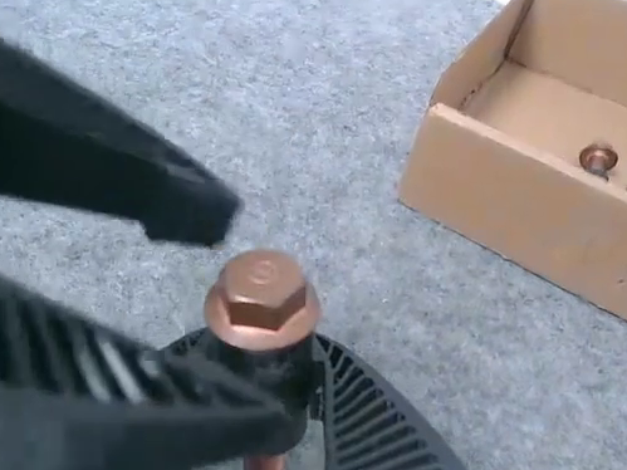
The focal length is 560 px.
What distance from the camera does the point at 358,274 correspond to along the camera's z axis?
0.287 meters

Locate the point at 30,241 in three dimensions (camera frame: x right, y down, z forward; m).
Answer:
(-0.137, 0.003, 0.272)

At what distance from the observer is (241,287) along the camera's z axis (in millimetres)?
91

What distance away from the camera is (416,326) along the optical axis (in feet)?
0.897

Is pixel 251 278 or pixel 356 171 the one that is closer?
pixel 251 278

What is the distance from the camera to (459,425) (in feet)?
0.806

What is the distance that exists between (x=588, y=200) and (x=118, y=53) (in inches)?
11.65

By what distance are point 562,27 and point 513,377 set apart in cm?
25.8

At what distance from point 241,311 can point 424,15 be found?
0.420 m

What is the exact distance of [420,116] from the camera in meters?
0.374

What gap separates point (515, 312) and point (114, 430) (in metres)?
0.249

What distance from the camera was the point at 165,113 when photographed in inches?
13.53

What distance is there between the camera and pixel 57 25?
0.385 metres

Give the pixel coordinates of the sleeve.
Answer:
[255,373]

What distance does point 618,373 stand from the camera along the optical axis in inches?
10.73

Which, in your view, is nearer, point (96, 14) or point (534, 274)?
point (534, 274)

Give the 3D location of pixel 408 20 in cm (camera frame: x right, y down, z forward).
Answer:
(7.4, -16.6, 44.5)

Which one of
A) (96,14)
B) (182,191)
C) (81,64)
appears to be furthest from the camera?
(96,14)
